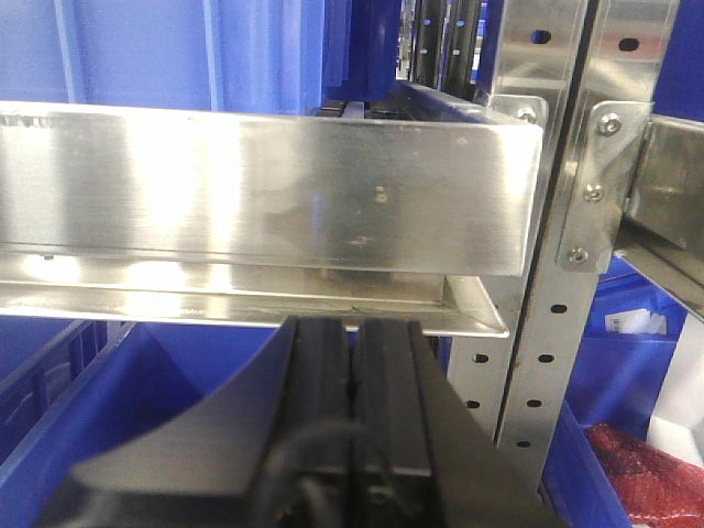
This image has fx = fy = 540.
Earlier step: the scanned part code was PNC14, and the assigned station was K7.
[request] Which is more close to camera, the spot at column 410, row 443 or the spot at column 462, row 220? Answer in a sentence.
[reply] Of the spot at column 410, row 443 and the spot at column 462, row 220, nearest the camera position is the spot at column 410, row 443.
[request] Tell me the distance from the viewpoint to the spot at column 76, row 215. Answer in a sentence.
[reply] The z-distance from the camera to the spot at column 76, row 215 is 0.257 m.
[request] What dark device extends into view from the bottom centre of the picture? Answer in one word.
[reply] Gripper
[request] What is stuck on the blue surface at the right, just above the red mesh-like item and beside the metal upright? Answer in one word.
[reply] Label
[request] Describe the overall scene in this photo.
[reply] Shiny metal shelving, with horizontal beams bolted to an upright full of holes, stands among blue plastic bins. A dark gripper reaches in from the bottom of the view. A red mesh-like item and something white sit at the lower right.
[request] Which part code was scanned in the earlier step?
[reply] PNC14
[request] Looking at this photo, what's the depth of the steel shelf rail located at column 264, row 188? Answer in a sentence.
[reply] In camera coordinates, the steel shelf rail located at column 264, row 188 has a depth of 0.250 m.
